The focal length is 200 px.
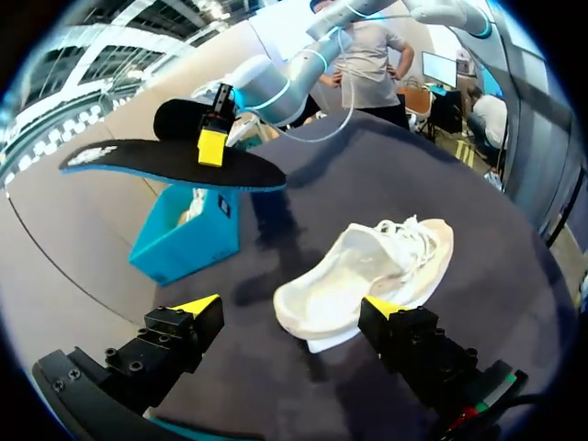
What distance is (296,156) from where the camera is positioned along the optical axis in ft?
2.214

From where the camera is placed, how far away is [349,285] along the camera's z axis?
245 millimetres

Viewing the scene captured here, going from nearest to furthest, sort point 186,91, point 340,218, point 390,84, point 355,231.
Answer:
point 355,231, point 340,218, point 390,84, point 186,91

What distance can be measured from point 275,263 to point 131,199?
214.8cm

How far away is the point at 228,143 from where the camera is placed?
1539 mm

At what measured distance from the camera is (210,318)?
0.268 ft

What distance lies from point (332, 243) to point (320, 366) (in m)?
0.225

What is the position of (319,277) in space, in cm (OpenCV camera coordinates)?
(3.5, 6.6, 24.1)

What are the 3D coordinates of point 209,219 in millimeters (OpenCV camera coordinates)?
(-169, -12, 376)

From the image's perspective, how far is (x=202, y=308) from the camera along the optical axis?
77mm

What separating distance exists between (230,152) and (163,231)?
569 millimetres

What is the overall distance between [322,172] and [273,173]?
0.383 metres

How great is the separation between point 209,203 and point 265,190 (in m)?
0.282

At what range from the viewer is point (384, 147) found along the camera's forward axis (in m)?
0.518

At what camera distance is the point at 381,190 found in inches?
16.04

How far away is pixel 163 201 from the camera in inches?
25.29

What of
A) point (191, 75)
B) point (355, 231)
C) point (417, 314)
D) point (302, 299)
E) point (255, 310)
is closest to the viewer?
point (417, 314)

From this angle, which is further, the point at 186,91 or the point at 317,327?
the point at 186,91

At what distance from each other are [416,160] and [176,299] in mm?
740

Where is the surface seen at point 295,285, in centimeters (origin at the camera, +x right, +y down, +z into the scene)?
(0.4, 7.3, 23.0)

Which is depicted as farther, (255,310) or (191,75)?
(191,75)

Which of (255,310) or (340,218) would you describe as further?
(340,218)

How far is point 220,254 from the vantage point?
1.444 feet
